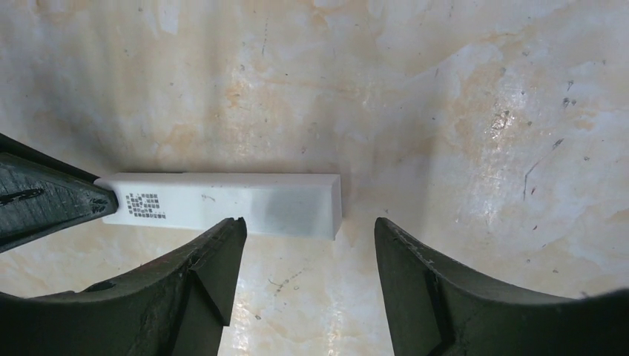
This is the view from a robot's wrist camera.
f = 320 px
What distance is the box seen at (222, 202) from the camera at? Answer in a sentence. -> The camera sees the box seen at (222, 202) at a depth of 174 mm.
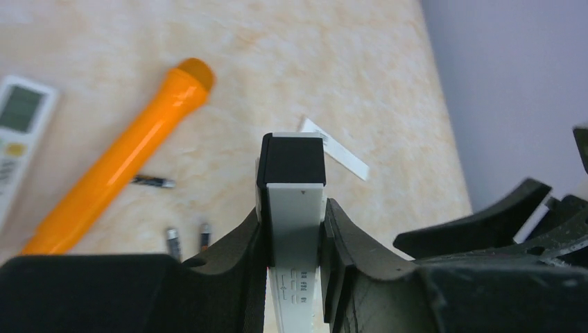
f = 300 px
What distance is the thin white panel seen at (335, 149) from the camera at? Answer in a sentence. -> The camera sees the thin white panel seen at (335, 149) at a depth of 476 mm.
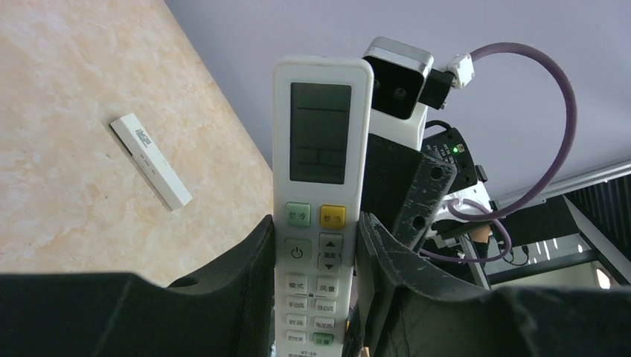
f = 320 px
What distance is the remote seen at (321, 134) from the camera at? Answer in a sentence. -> The camera sees the remote seen at (321, 134) at a depth of 119 mm.
